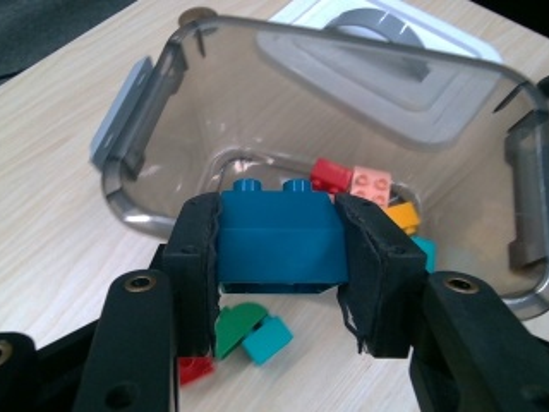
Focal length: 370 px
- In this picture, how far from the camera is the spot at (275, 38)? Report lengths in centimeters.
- 25.3cm
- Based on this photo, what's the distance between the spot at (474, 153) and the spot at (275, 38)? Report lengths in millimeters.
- 165mm
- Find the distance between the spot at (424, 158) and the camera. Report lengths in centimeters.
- 32.7cm
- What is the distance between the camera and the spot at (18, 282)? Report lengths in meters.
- 0.292m
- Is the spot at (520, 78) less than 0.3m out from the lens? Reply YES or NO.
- YES
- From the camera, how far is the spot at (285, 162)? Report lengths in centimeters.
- 35.6cm
